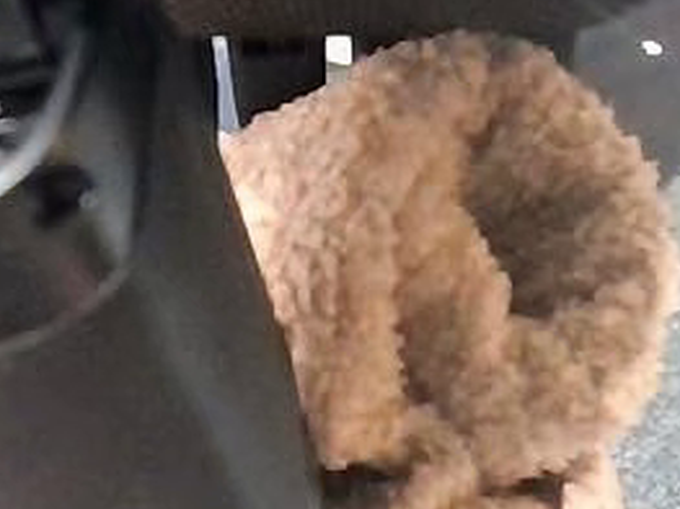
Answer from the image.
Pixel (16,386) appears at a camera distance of 6.7 centimeters.
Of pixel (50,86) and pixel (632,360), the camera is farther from pixel (632,360).
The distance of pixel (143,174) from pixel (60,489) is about 3.3 centimeters.
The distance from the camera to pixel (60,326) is 6.5 centimeters.
